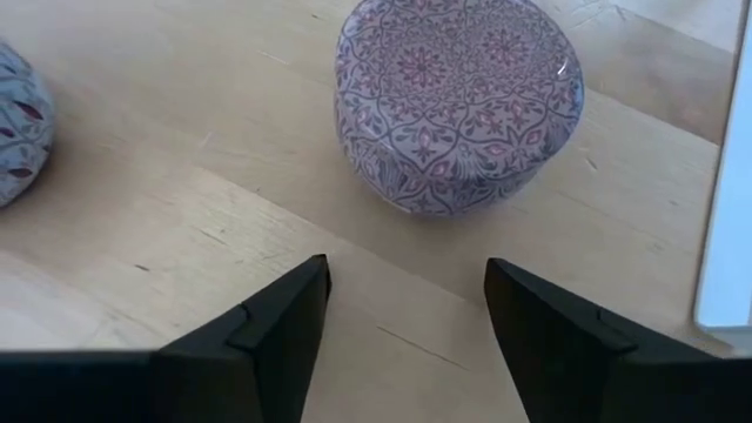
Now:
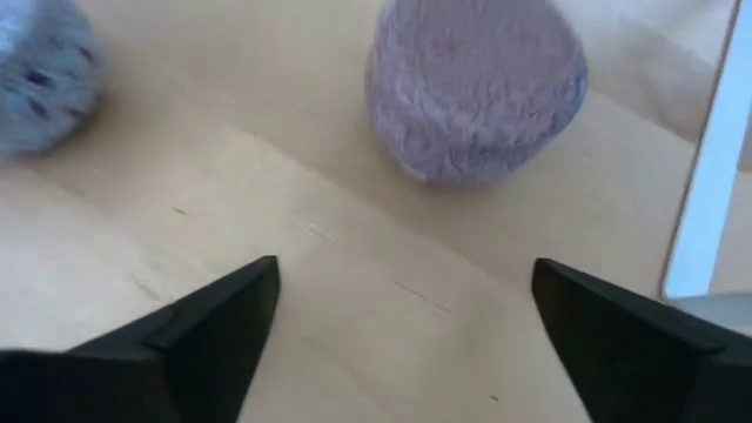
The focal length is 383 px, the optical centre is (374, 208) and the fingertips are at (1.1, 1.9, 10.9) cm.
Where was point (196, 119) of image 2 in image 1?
[158, 159]
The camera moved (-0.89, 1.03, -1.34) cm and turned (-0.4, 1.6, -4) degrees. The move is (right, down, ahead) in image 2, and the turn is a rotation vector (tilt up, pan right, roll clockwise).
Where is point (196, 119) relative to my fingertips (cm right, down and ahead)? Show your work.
Match in image 1: (158, 159)
Lens distortion: small
Without the rotation = (158, 159) rotated by (0.4, -1.6, 4) degrees = (148, 140)
Shift in x = 148 − 196 = -48 px
Pixels from centre = 148 − 374 = -226 px
Depth = (focal length × move right − pixels from centre × move ahead) ÷ shift = (383 × (-0.89) − (-226) × (-1.34)) ÷ (-48) = (-340.87 − 302.84) ÷ (-48) = -643.71 ÷ (-48) = 13.4 cm
Right of the camera = (x − centre x) × depth ÷ focal length = (196 − 374) × 13.4 ÷ 383 = -6.2 cm
Down from the camera = (y − centre y) × depth ÷ focal length = (119 − 208) × 13.4 ÷ 383 = -3.1 cm
Offset = (right, down, depth) − fingertips = (-6.2, -3.1, 13.4) − (1.1, 1.9, 10.9) = (-7.3, -5.0, 2.5) cm
Between the fingers? no
